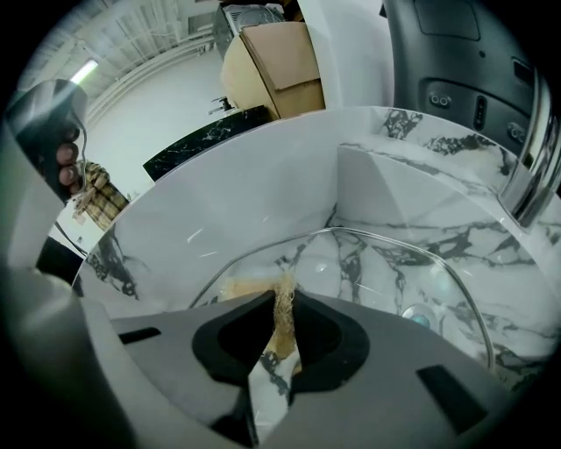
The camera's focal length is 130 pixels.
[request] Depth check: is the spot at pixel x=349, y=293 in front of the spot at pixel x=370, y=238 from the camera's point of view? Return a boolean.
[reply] True
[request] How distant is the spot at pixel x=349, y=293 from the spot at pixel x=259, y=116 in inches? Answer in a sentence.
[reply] In the real scene, the spot at pixel x=259, y=116 and the spot at pixel x=349, y=293 are separated by 23.8 inches, point to point.
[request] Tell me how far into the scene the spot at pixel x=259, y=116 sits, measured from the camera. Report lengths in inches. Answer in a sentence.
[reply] The spot at pixel x=259, y=116 sits 16.7 inches from the camera.
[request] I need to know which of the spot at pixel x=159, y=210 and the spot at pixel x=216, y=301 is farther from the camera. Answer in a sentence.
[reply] From the camera's viewpoint, the farther of the spot at pixel x=159, y=210 and the spot at pixel x=216, y=301 is the spot at pixel x=216, y=301.
